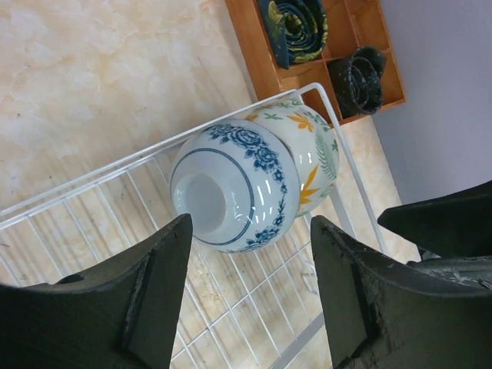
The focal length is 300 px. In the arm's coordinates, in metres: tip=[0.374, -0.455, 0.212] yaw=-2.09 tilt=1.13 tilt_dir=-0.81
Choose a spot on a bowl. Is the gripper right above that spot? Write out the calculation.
Bowl: at (234, 178)
Spot straight below the gripper: (158, 231)
Offset right in the picture: about 0.018 m
Offset up in the picture: about 0.033 m
Picture right, in the arm's axes = (cos(yaw), sin(yaw)) = (cos(-2.09), sin(-2.09)) = (-0.496, -0.868)
Picture up, in the arm's axes = (-sin(yaw), cos(yaw)) = (0.868, -0.496)
Move = offset right * picture right + offset up * picture up = 0.018 * (-0.496, -0.868) + 0.033 * (0.868, -0.496) = (0.020, -0.032) m
Goal = tip + move = (0.374, -0.455) + (0.020, -0.032) = (0.394, -0.487) m
Length of the move = sqrt(0.020^2 + (-0.032)^2) = 0.038 m
Lined up (within 0.02 m)? 0.038 >= 0.02, so no
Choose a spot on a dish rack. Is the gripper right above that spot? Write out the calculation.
Dish rack: at (251, 313)
Spot straight below the gripper: (158, 231)
Offset right in the picture: about 0.118 m
Offset up in the picture: about -0.097 m
Picture right, in the arm's axes = (cos(yaw), sin(yaw)) = (cos(-2.09), sin(-2.09)) = (-0.496, -0.868)
Picture up, in the arm's axes = (-sin(yaw), cos(yaw)) = (0.868, -0.496)
Move = offset right * picture right + offset up * picture up = 0.118 * (-0.496, -0.868) + (-0.097) * (0.868, -0.496) = (-0.143, -0.054) m
Goal = tip + move = (0.374, -0.455) + (-0.143, -0.054) = (0.231, -0.509) m
Length of the move = sqrt((-0.143)^2 + (-0.054)^2) = 0.153 m
Lined up (within 0.02 m)? 0.153 >= 0.02, so no
